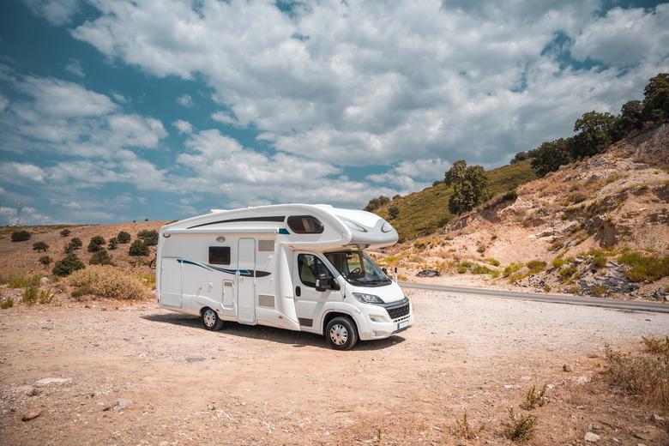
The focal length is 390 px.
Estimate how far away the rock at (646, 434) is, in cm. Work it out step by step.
Endpoints: (630, 431), (666, 437)
True size ≈ 41.4 cm
Apparent size = sqrt((666 - 630)^2 + (437 - 431)^2) = 36 px
Depth = focal length * true size / apparent size = 390 * 41.4 / 36 = 448.5 cm
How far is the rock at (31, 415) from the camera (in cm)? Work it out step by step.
Endpoints: (21, 419), (41, 412)
True size ≈ 25.8 cm
Apparent size = sqrt((41 - 21)^2 + (419 - 412)^2) = 21 px
Depth = focal length * true size / apparent size = 390 * 25.8 / 21 = 479.1 cm
